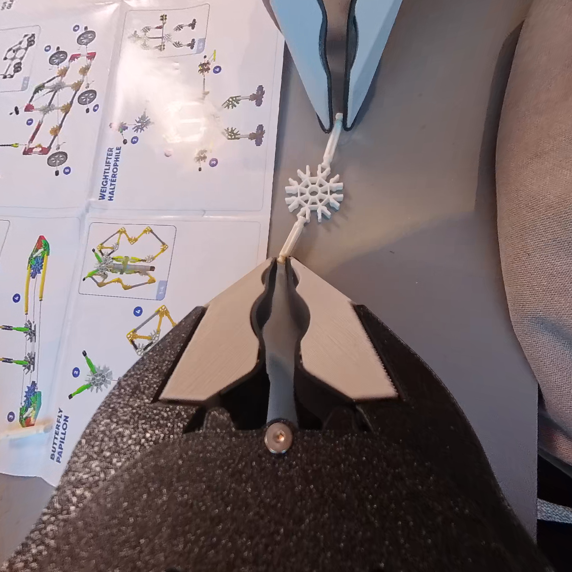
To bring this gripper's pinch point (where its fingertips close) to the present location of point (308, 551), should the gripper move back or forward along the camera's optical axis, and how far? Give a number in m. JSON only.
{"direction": "back", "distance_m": 0.115}

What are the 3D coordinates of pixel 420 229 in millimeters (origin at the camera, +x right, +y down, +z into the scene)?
(83, -35, 148)

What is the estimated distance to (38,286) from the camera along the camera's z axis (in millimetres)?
183

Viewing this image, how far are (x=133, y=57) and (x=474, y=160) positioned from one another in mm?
272

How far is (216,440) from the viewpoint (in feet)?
0.169

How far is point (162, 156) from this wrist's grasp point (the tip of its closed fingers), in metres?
0.130

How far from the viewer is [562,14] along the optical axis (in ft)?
0.391

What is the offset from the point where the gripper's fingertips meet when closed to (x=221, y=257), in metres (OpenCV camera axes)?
(-0.044, -0.005, 0.013)

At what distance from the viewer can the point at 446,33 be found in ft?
0.530

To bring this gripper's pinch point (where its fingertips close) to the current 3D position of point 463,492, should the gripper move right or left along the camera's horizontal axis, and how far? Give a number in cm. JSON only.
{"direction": "right", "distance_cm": 3.5}

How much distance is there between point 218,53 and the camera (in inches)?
7.36

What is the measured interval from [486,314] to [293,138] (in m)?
0.165

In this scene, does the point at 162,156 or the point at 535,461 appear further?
the point at 162,156

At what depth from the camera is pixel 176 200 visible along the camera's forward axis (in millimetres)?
176

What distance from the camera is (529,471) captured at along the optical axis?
4.90 inches

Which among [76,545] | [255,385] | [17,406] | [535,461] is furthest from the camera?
[17,406]

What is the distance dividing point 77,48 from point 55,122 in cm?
7.0

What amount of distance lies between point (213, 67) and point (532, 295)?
25.8 centimetres

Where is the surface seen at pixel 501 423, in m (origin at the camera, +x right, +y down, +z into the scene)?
(0.116, 0.074, 0.129)

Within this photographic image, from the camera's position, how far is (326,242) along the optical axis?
156 mm

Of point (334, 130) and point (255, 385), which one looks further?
point (334, 130)

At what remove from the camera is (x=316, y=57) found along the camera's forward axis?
125mm

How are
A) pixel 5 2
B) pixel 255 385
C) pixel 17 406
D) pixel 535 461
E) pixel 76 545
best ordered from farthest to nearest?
pixel 5 2 > pixel 17 406 > pixel 535 461 > pixel 255 385 > pixel 76 545

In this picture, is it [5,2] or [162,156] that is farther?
[5,2]

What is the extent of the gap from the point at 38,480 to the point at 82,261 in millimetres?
152

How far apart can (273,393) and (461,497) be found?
0.377ft

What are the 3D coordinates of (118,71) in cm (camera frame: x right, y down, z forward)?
(-13.9, -17.7, 19.9)
